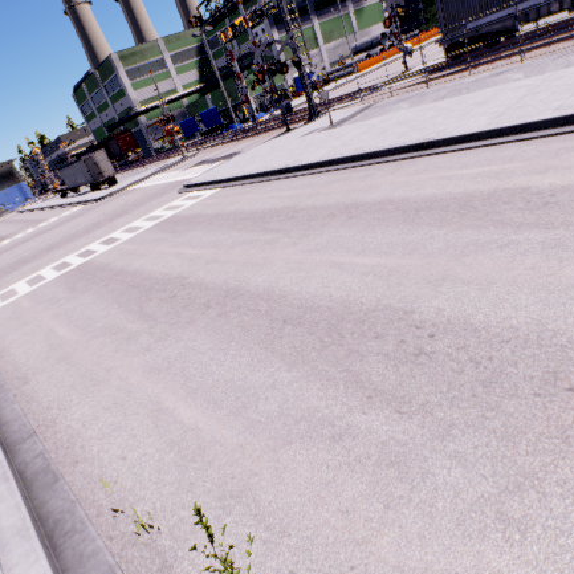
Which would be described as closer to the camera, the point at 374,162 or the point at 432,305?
the point at 432,305

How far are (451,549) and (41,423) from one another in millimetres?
5611

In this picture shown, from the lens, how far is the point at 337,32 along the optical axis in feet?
217

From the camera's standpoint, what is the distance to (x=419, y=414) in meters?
3.90

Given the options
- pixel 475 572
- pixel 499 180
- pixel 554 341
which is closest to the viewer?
pixel 475 572

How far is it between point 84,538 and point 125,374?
291 cm

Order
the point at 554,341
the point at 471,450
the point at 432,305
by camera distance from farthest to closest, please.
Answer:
the point at 432,305 → the point at 554,341 → the point at 471,450

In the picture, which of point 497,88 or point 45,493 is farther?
point 497,88

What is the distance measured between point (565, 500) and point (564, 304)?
233cm

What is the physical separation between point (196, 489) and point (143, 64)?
72591 millimetres

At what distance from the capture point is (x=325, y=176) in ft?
43.6

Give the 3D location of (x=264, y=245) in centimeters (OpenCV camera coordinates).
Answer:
(-54, -92, 952)

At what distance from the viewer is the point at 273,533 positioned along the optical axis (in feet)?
10.8

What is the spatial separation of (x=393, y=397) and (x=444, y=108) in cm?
1330

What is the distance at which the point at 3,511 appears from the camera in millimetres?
4060

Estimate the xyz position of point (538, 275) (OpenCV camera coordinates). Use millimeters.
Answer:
(2894, -134, 5185)

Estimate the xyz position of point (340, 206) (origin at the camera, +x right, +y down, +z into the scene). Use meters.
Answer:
(1.20, -1.90, 10.16)

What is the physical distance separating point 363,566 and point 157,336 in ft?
17.3

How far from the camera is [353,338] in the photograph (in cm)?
526

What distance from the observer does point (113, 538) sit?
3706mm

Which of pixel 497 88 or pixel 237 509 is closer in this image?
pixel 237 509

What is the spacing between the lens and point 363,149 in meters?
13.5

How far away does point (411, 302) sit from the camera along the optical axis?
5540mm
